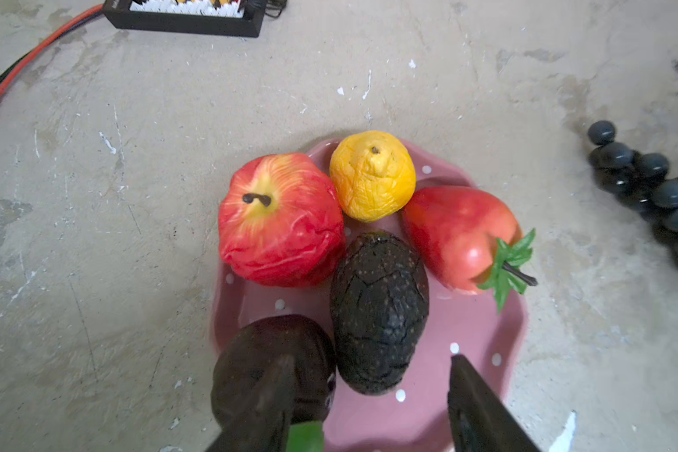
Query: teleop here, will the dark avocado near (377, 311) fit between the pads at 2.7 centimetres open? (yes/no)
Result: No.
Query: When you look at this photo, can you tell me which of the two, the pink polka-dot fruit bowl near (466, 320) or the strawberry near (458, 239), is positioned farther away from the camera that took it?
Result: the pink polka-dot fruit bowl
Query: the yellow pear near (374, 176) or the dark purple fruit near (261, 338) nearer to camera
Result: It looks like the dark purple fruit is nearer.
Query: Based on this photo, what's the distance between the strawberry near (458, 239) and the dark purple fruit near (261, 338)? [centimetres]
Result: About 11.0 centimetres, straight-line.
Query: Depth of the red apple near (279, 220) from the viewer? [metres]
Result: About 0.142 metres from the camera.
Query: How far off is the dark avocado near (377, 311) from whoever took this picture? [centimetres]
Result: Around 14.2 centimetres.
